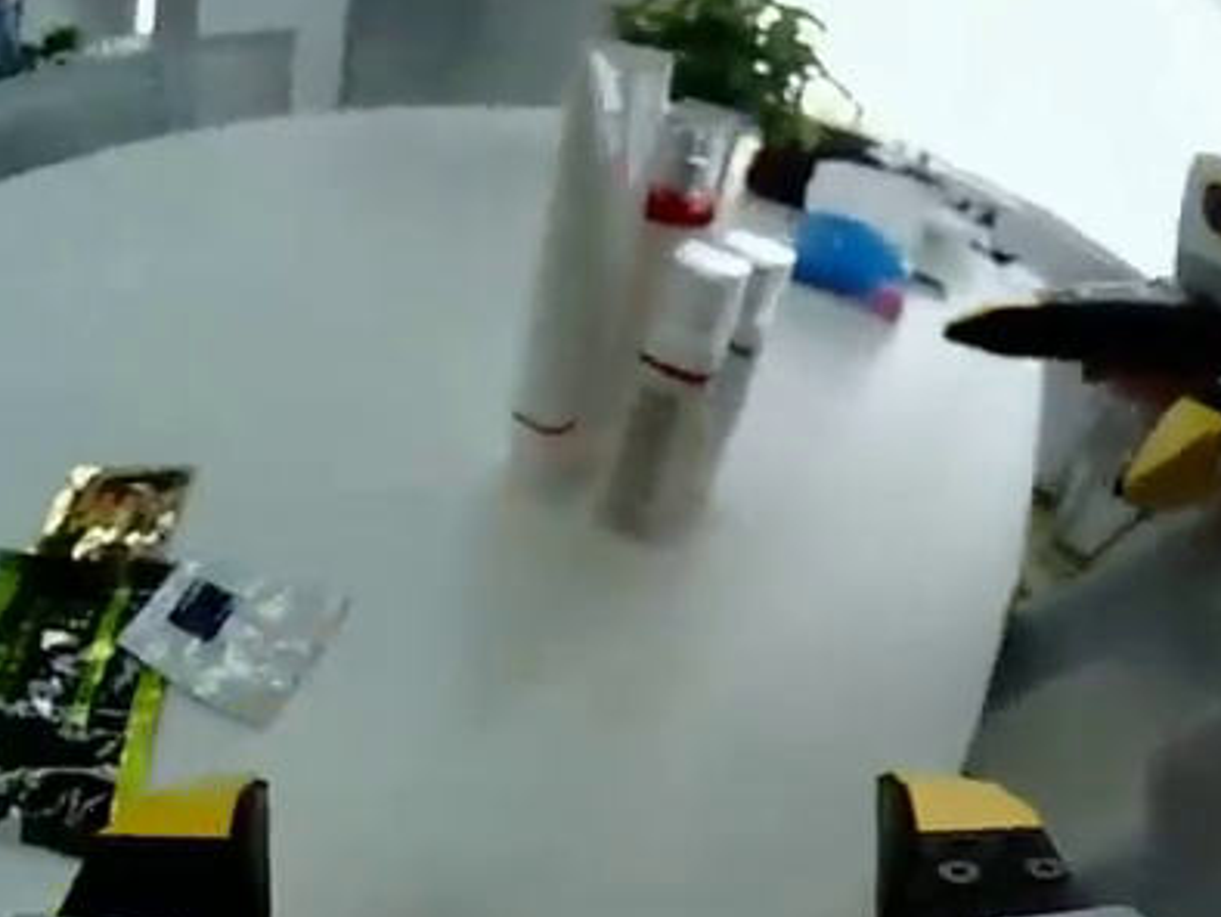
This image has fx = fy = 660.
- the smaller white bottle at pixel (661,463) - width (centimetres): 2.7
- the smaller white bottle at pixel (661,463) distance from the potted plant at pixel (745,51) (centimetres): 84.6
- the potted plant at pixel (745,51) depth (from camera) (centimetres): 75.3
